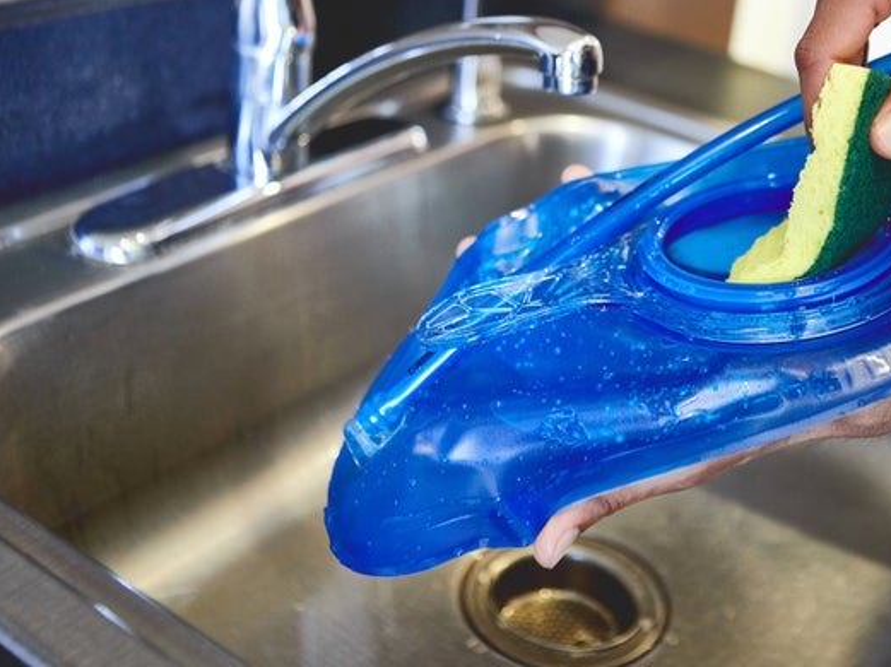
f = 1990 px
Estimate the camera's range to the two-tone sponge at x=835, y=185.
82.8 cm.

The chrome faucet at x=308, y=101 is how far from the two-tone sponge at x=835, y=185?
35.0 cm.

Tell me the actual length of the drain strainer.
10.8 cm.

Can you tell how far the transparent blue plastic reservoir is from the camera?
85.1 cm.

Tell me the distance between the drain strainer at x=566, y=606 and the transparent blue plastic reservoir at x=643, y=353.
25.6 cm.

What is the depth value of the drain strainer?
105.7 cm.

